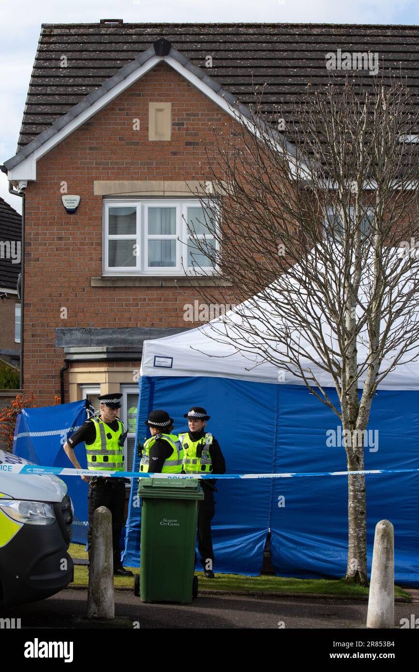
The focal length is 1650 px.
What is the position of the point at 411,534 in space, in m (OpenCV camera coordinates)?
(2.33, 2.30, 19.03)

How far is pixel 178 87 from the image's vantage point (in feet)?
92.2

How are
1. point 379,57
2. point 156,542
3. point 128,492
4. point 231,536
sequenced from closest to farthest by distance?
point 156,542
point 231,536
point 128,492
point 379,57

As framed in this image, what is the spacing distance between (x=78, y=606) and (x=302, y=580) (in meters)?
4.22

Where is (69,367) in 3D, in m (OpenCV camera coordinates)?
(-2.26, 0.51, 26.64)

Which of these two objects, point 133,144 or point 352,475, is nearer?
point 352,475

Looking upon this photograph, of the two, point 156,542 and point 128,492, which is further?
point 128,492

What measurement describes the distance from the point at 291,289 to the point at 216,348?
2.90 metres

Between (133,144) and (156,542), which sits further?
(133,144)

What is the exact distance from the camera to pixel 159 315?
27078 millimetres

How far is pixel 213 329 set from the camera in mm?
20531

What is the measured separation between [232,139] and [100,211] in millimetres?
2512

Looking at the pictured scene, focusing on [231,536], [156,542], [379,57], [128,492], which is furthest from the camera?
[379,57]

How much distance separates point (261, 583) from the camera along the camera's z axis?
58.9 feet

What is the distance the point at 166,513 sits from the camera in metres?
15.5

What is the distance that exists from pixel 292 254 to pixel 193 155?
36.4 ft

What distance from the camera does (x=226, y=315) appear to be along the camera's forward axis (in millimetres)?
20141

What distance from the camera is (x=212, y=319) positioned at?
88.1 feet

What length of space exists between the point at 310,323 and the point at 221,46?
14.7 meters

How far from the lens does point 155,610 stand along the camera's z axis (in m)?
14.6

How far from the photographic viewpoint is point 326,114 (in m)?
18.4

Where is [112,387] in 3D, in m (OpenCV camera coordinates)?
(-1.53, 0.81, 26.12)

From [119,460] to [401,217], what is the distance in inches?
165
